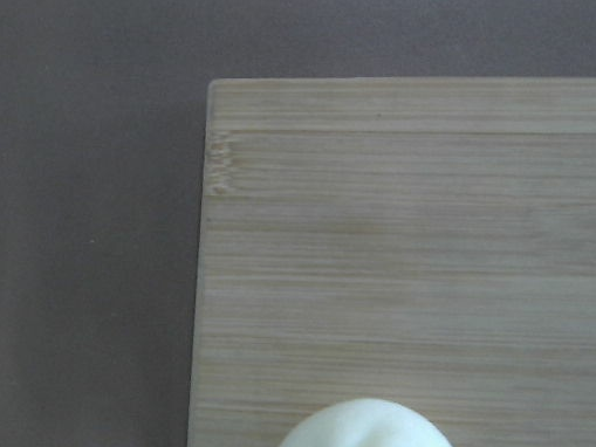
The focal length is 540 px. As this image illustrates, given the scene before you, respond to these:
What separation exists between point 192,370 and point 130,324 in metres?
0.033

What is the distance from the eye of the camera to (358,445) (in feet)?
0.463

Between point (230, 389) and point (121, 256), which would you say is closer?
point (230, 389)

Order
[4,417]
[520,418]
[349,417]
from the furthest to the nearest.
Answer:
[4,417] > [520,418] > [349,417]

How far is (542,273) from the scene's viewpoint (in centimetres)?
17.3

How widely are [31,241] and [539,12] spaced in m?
0.205

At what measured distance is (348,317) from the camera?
17.3 centimetres

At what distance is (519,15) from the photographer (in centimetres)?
20.2

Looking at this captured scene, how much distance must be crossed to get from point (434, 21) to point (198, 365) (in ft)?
0.489

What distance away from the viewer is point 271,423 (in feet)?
0.557

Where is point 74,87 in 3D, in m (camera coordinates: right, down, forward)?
(-0.085, -0.052, 0.204)

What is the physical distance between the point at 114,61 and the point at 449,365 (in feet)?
0.531

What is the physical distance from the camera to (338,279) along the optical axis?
0.175 metres

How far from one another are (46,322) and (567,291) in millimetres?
177

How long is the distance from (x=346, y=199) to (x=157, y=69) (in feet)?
0.292

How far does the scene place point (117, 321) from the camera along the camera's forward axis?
0.191 meters

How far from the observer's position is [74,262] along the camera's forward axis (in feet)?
0.639

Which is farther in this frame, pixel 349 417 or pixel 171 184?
pixel 171 184

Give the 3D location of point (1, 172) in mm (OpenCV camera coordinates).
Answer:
(-111, -19, 200)

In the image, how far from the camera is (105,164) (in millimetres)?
199

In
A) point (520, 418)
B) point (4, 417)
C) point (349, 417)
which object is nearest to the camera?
point (349, 417)

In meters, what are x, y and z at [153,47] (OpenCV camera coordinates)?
(-0.055, -0.067, 0.205)
